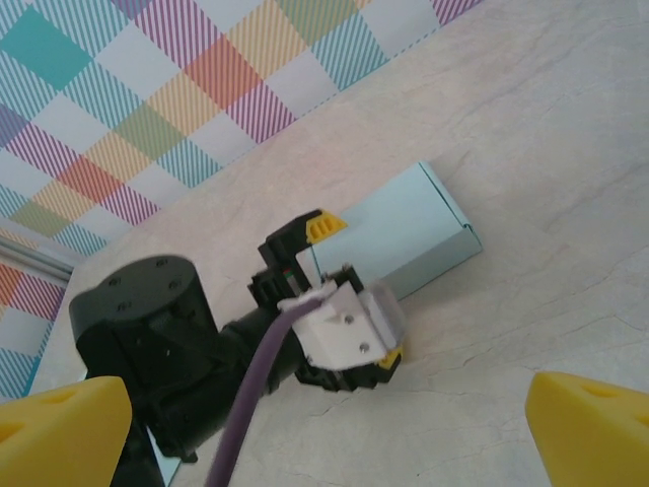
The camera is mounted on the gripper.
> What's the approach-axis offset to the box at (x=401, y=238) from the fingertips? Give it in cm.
Roughly 26.8 centimetres.
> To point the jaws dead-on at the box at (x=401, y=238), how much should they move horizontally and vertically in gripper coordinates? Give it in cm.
Right 7.3 centimetres; down 8.6 centimetres.
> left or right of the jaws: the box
Right.
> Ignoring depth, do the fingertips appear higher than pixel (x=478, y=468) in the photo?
Yes.
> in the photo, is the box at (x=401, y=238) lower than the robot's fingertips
No.
